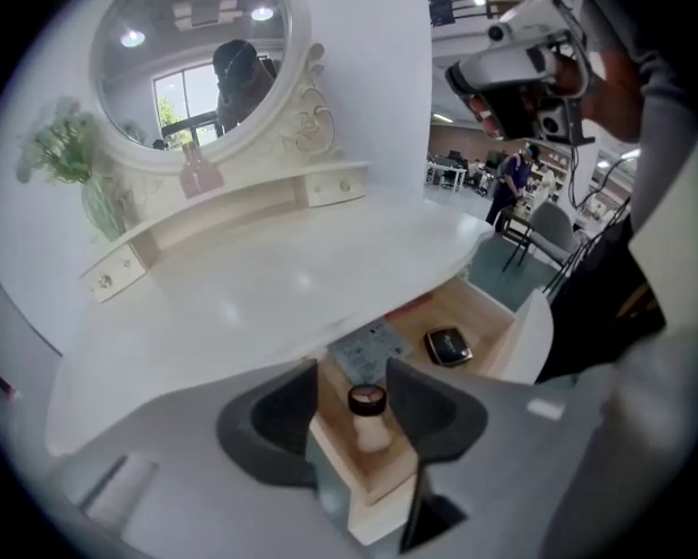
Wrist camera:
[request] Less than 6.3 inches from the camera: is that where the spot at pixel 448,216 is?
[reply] no
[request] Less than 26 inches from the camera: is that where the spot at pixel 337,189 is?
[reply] yes
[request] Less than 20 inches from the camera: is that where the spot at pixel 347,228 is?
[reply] yes
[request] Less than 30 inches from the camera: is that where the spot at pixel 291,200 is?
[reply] yes
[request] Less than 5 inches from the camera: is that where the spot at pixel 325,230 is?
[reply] no
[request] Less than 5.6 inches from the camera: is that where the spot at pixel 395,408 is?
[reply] yes
